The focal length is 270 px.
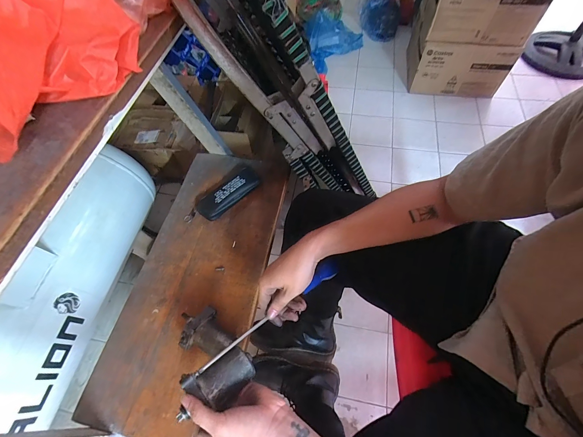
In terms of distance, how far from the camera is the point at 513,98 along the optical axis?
1231 millimetres

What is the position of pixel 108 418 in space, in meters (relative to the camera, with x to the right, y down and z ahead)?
(-0.313, 0.342, 0.467)

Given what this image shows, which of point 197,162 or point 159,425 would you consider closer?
point 159,425

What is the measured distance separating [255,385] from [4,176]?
0.366 metres

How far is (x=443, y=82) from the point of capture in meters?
1.244

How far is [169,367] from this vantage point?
501mm

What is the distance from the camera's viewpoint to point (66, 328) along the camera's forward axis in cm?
62.2

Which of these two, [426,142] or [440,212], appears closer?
[440,212]

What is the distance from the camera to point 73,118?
276 mm

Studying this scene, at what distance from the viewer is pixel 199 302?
55.2cm

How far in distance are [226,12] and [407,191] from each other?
800 millimetres

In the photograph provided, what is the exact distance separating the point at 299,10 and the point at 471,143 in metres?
1.222

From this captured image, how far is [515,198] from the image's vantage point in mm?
319

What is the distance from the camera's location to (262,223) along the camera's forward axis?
64.0 cm

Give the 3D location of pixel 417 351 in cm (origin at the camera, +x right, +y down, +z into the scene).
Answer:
(23.7, 24.9, 51.2)

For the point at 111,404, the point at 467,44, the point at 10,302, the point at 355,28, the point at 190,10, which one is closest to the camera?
the point at 190,10

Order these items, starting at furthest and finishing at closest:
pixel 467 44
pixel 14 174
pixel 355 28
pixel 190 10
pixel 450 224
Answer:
pixel 355 28 → pixel 467 44 → pixel 450 224 → pixel 190 10 → pixel 14 174

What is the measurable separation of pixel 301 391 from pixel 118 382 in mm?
409

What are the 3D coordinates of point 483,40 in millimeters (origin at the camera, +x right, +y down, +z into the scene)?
(746, -693, 1064)

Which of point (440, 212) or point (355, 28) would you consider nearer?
point (440, 212)

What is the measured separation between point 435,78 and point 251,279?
1249mm

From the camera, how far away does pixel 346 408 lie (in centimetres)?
77.8

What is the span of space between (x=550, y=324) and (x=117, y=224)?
902 mm
